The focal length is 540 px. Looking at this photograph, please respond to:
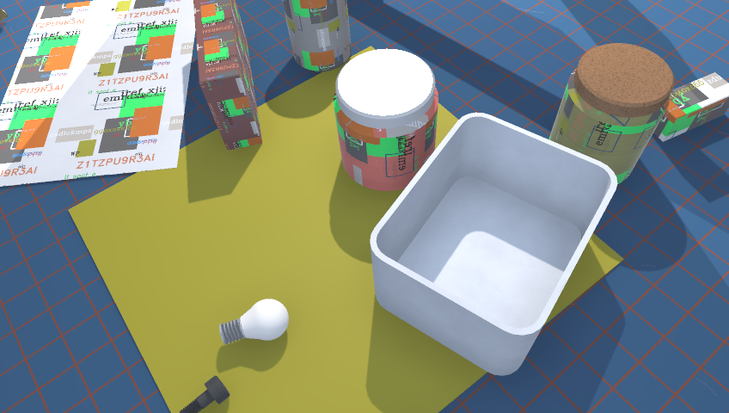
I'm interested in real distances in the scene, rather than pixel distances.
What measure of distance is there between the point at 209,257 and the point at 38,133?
0.859 feet

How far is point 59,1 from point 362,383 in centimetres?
64.4

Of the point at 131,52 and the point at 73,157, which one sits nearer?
the point at 73,157

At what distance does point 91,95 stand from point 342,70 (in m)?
0.321

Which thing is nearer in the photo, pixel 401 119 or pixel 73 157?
pixel 401 119

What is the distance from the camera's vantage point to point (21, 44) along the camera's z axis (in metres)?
0.667

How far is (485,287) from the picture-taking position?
0.443 m

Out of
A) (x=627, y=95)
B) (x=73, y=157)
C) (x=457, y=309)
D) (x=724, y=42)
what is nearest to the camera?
(x=457, y=309)

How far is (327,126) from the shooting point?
55.7 cm

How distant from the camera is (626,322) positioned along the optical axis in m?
0.425

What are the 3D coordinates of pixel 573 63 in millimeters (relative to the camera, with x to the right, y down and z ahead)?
(228, -156, 590)

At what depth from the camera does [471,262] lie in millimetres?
456

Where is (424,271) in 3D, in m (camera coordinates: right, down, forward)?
(0.050, 0.054, 0.455)

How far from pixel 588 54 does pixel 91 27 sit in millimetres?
579

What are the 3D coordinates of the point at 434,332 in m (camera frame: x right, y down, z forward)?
(0.053, 0.096, 0.413)

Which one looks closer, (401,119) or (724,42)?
(401,119)

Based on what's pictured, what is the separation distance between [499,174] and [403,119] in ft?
0.364

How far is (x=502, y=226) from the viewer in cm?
47.4

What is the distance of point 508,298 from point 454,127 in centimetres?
14.4

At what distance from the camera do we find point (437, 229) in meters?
0.477

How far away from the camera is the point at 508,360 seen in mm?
376

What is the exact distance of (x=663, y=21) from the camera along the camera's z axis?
0.619 m

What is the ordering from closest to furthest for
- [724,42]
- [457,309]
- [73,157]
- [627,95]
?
1. [457,309]
2. [627,95]
3. [73,157]
4. [724,42]
